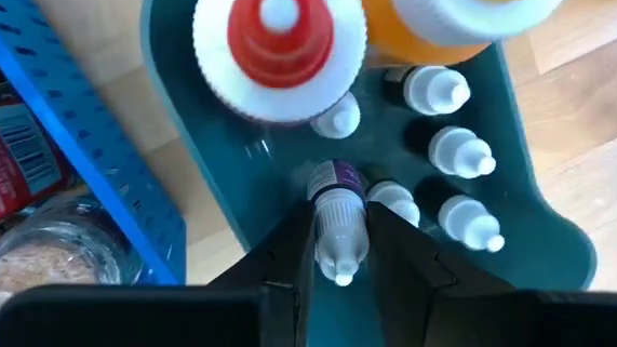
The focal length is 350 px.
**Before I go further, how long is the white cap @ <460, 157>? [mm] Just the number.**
24

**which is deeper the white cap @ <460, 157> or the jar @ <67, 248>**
white cap

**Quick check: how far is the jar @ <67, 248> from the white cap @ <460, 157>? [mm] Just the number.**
127

